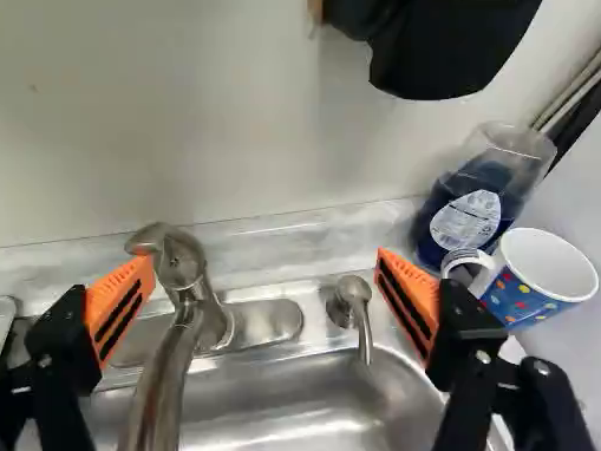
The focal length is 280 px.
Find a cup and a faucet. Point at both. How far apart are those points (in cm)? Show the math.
Cup: pixel (537, 274), depth: about 28.1 cm
Faucet: pixel (201, 326), depth: about 25.6 cm
Difference in the image plane: about 33.8 cm
Depth difference = 28.1 - 25.6 = 2.5 cm
Distance = sqrt(difference in the image plane^2 + depth difference^2) = sqrt(33.8^2 + 2.5^2) = 33.9 cm
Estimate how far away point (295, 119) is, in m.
0.297
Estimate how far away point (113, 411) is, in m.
0.349
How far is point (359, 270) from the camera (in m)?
0.444
